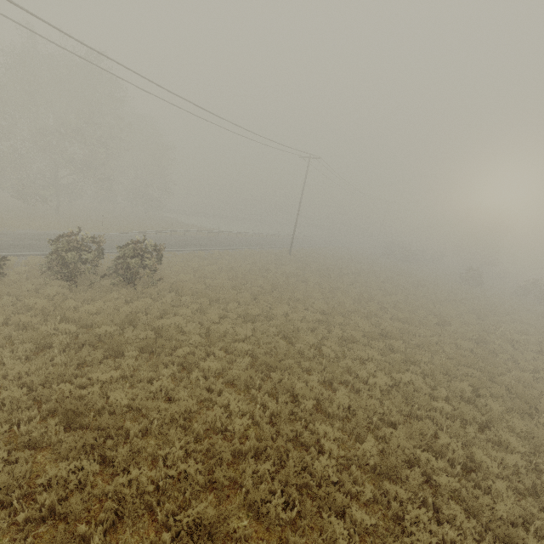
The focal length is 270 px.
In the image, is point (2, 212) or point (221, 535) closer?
point (221, 535)

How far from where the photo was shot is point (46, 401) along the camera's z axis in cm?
689

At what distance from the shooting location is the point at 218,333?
444 inches

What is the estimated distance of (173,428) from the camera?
657 centimetres

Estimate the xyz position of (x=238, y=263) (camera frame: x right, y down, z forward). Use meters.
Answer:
(-2.96, -0.79, 24.00)

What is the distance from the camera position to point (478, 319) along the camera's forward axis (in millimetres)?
21594

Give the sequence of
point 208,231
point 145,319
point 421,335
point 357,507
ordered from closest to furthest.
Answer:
point 357,507
point 145,319
point 421,335
point 208,231

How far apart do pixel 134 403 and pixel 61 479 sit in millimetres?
2224

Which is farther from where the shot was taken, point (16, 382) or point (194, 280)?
point (194, 280)

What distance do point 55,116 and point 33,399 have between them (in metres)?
34.0

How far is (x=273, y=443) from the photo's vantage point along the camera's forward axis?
249 inches

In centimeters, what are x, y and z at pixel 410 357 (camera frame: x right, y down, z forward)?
(608, 376, 1198)

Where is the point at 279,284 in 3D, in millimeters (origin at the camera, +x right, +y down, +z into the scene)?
(544, 927, 20469)

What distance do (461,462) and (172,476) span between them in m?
7.19

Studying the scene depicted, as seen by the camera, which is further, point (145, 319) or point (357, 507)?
point (145, 319)

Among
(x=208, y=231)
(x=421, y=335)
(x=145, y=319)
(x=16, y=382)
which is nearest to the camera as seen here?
(x=16, y=382)

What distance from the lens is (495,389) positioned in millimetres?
10500

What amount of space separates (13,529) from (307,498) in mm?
4712

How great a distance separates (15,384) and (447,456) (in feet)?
36.7

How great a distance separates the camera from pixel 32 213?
30.5 metres

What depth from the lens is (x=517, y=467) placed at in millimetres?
7250

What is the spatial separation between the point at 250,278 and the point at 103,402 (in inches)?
546
